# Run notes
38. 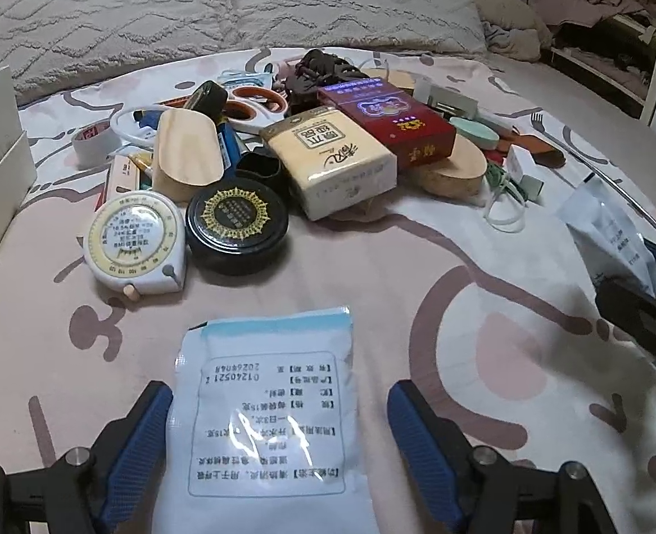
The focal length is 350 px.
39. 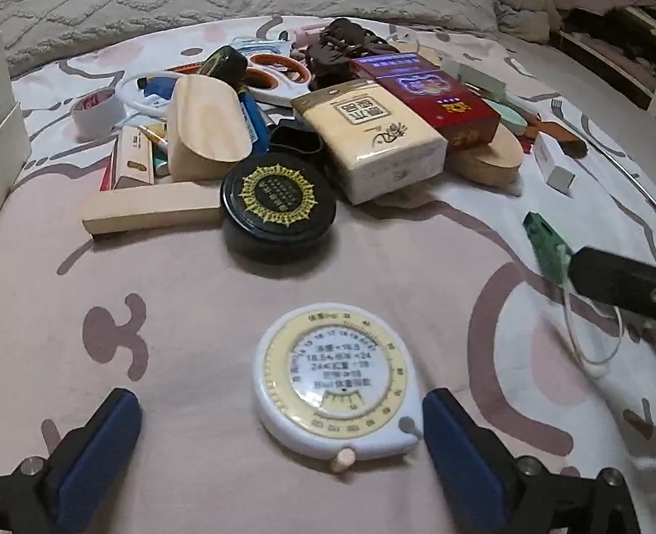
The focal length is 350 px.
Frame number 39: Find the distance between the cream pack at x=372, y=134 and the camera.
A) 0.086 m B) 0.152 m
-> B
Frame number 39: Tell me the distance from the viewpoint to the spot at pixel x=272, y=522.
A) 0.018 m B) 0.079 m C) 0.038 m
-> B
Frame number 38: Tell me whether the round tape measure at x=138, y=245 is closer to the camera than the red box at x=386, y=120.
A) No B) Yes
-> B
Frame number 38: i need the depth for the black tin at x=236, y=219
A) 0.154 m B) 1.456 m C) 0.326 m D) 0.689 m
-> A
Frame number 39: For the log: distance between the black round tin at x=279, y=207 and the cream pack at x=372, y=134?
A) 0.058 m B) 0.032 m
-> A
